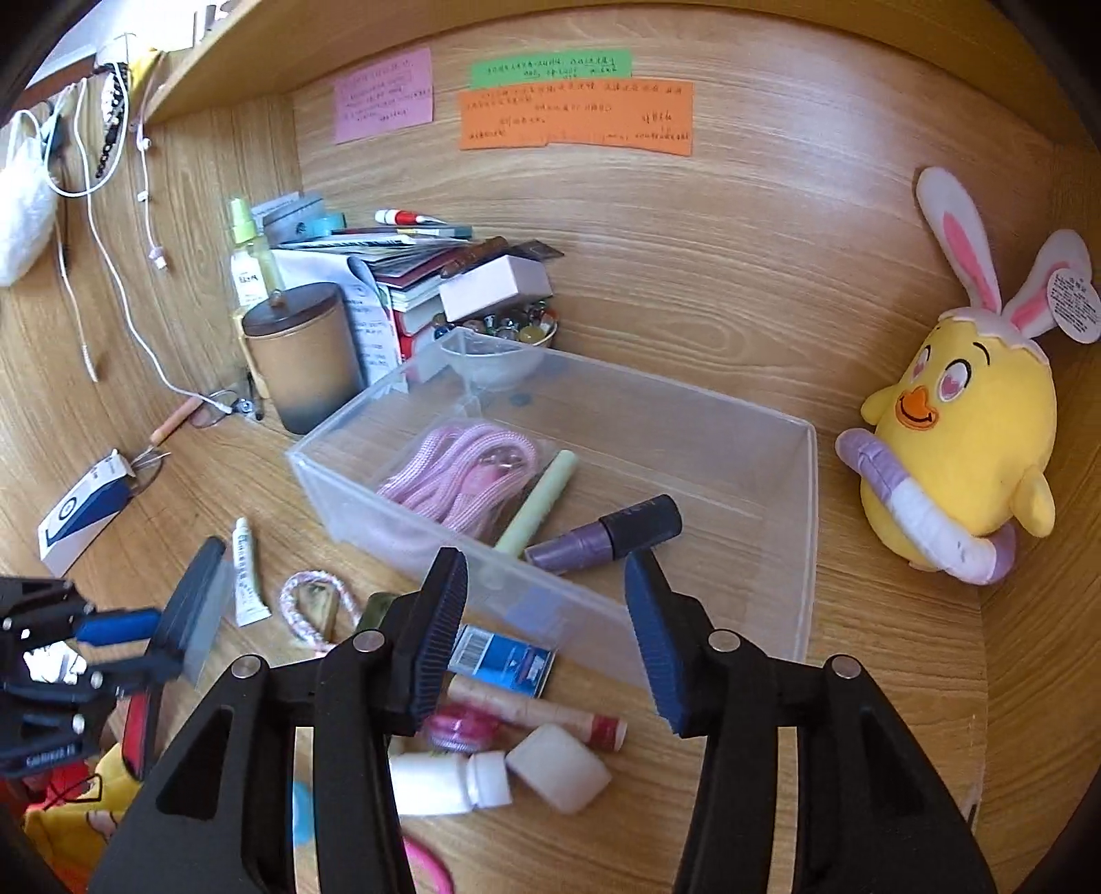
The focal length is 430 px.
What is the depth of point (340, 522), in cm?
23.5
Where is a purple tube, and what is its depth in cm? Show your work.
Location: (651, 522)
Edge pixels: (597, 520), (611, 560)
Size in pixels = √((611 − 597)² + (560 − 520)²) = 42 px
Real size ≈ 2.4 cm
Depth = focal length × real size / size in pixels = 430 × 2.4 / 42 = 24.6 cm
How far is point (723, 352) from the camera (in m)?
0.338
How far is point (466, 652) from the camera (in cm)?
19.4
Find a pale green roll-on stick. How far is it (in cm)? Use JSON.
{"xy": [548, 488], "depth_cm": 27.7}
